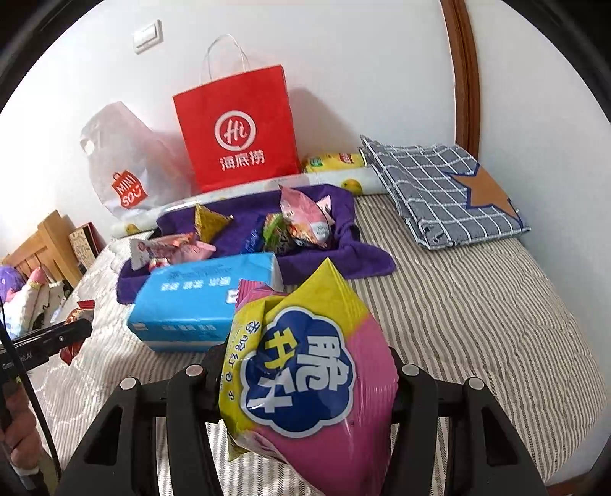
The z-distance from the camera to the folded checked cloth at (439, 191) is 13.8 inches.
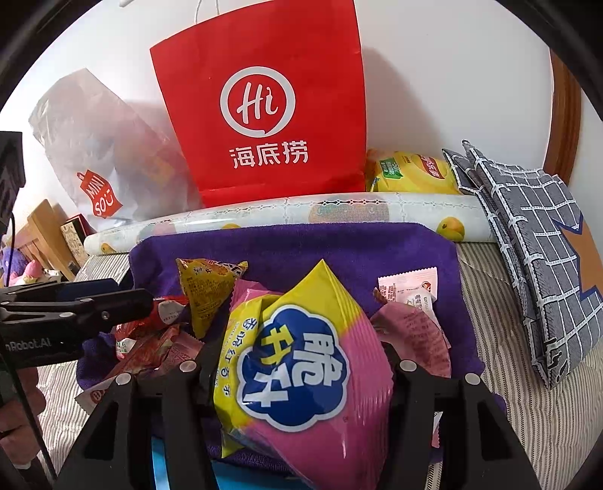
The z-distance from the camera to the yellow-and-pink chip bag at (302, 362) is 2.7 inches.
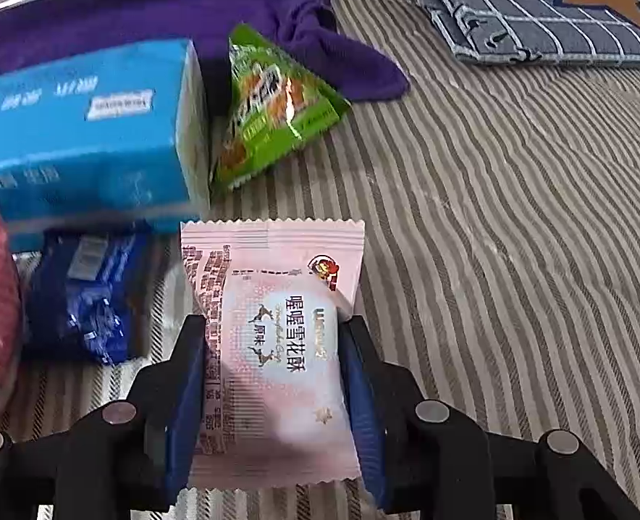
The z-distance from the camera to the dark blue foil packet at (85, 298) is 5.8 inches.
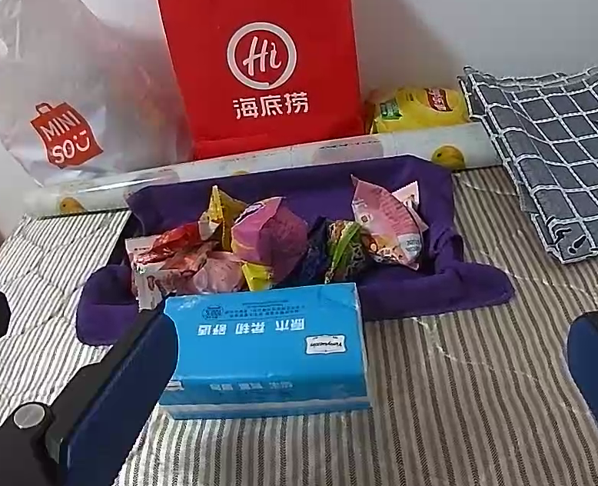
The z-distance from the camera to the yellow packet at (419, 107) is 23.4 inches.
